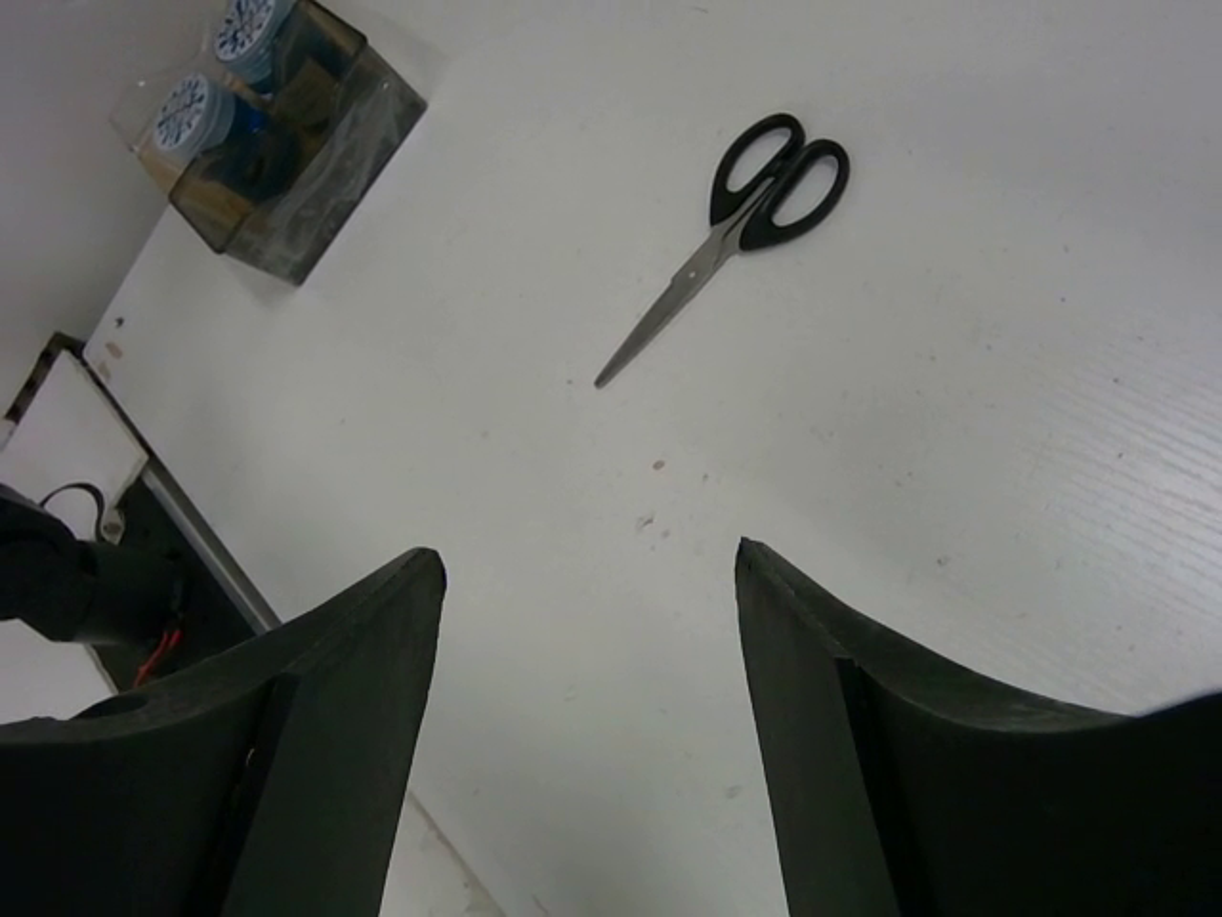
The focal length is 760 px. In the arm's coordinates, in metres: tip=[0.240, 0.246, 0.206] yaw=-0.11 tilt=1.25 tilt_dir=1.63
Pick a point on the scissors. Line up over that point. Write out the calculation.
Scissors: at (739, 214)
Going straight down, the gripper lands at: (816, 643)
Error right in the picture ≈ -0.013 m
Error up in the picture ≈ 0.199 m
Picture right, in the arm's axes = (cos(yaw), sin(yaw)) = (cos(-0.11), sin(-0.11)) = (0.994, -0.110)
Picture up, in the arm's axes = (-sin(yaw), cos(yaw)) = (0.110, 0.994)
Move = error right × picture right + error up × picture up = -0.013 × (0.994, -0.110) + 0.199 × (0.110, 0.994) = (0.009, 0.199) m
Target = tip + move = (0.240, 0.246) + (0.009, 0.199) = (0.249, 0.445) m
Distance to move = √(0.009² + 0.199²) = 0.199 m
Lined up already (within 0.02 m)? 0.199 ≥ 0.02, so no
